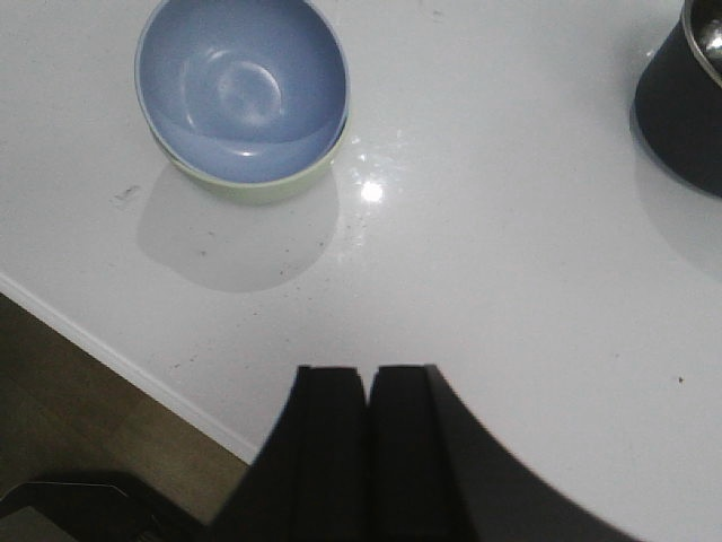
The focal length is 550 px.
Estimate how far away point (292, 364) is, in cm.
35.8
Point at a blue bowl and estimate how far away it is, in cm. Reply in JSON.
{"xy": [241, 79], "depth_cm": 40.9}
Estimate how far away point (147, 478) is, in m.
1.00
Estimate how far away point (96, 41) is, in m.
0.46
